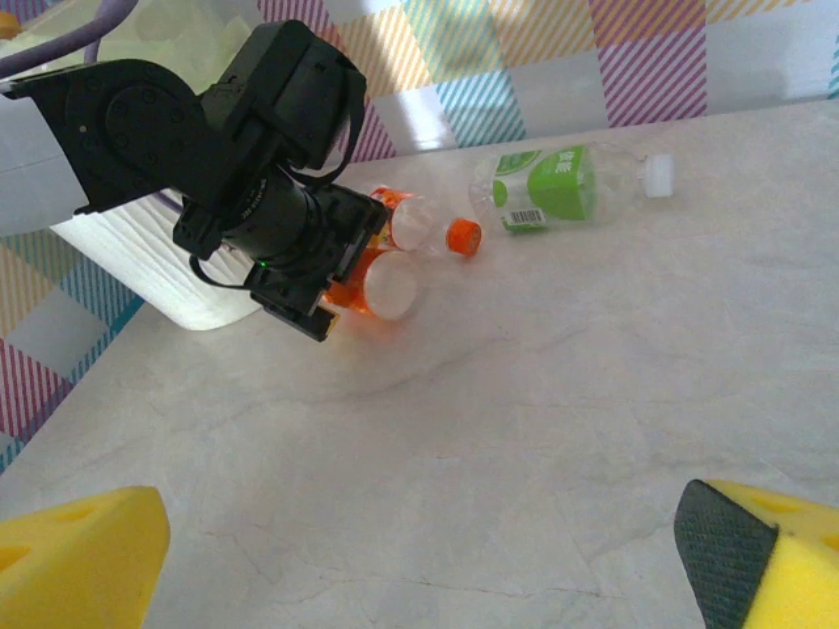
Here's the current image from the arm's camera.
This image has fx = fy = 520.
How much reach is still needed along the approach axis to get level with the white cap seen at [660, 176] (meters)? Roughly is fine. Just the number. 0.33
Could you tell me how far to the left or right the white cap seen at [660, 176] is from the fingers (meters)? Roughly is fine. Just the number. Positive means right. 0.18
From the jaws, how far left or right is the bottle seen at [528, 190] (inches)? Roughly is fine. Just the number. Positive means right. 4
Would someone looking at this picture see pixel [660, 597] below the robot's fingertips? yes
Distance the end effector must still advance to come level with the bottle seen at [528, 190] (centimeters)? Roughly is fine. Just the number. 36
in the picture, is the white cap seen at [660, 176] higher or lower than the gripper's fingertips higher
